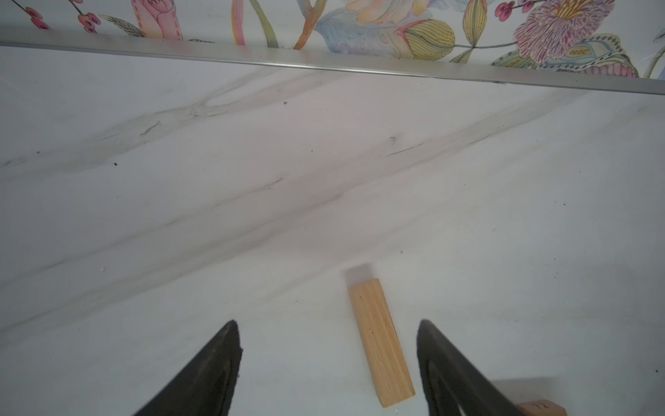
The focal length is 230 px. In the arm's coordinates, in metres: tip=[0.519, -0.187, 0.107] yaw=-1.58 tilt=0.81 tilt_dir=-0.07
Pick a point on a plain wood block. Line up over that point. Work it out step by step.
Plain wood block: pixel (386, 361)
Where the gripper would land: (319, 314)
Error right in the picture: about 0.047 m
Error up in the picture: about -0.028 m
Picture right, in the arm's axes = (cos(yaw), sin(yaw)) = (cos(-1.58), sin(-1.58)) = (-0.009, -1.000)
Picture up, in the arm's axes = (-sin(yaw), cos(yaw)) = (1.000, -0.009)
Move = error right * picture right + error up * picture up = 0.047 * (-0.009, -1.000) + (-0.028) * (1.000, -0.009) = (-0.028, -0.047) m
Target = tip + move = (0.519, -0.187) + (-0.028, -0.047) = (0.491, -0.234) m
Distance to move = sqrt((-0.028)^2 + (-0.047)^2) = 0.055 m
Lined up before the move (within 0.02 m)? 0.055 >= 0.02, so no
